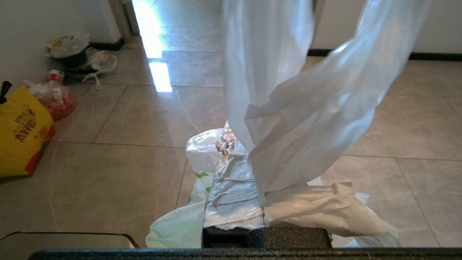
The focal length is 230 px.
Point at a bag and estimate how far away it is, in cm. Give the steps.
Position in the image: (27, 129)
Opposite edges: (27, 90), (27, 174)
Apparent span = 174 - 90 = 84 px
Actual span ≈ 31.9 cm
Distance from the camera = focal length · actual span / apparent span = 230 · 31.9 / 84 = 87.3 cm
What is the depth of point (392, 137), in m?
1.03
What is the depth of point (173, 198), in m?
0.81
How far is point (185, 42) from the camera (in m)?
1.61
